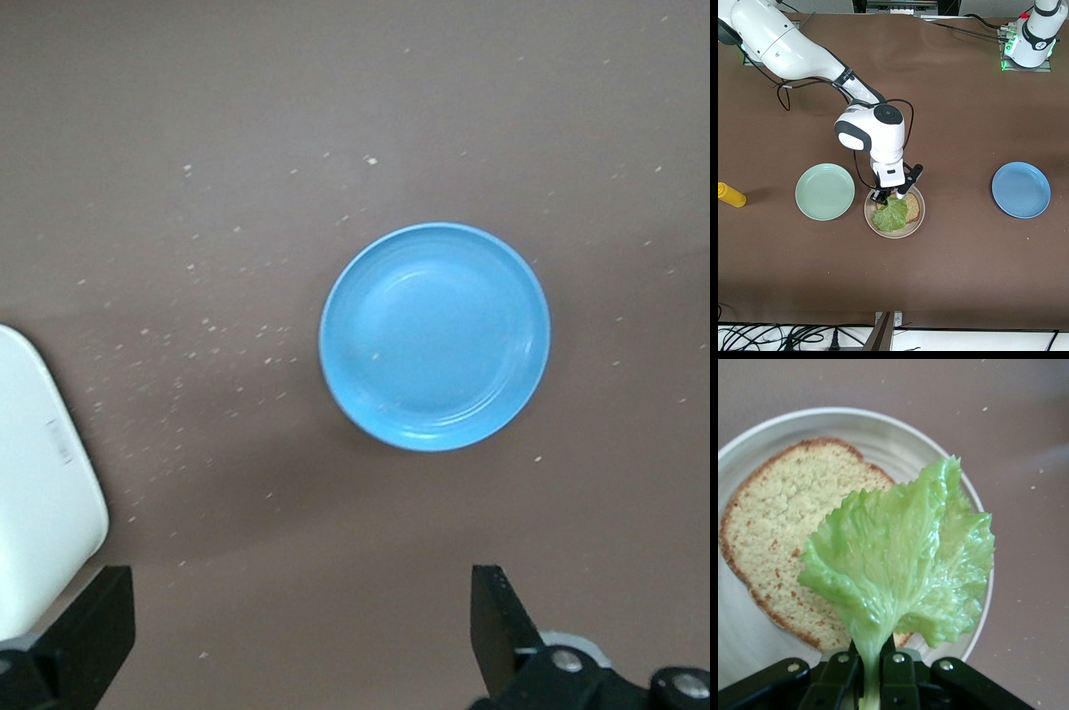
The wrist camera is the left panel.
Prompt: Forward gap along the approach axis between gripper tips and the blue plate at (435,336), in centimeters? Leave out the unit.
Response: 35.0

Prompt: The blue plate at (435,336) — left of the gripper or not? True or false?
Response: False.

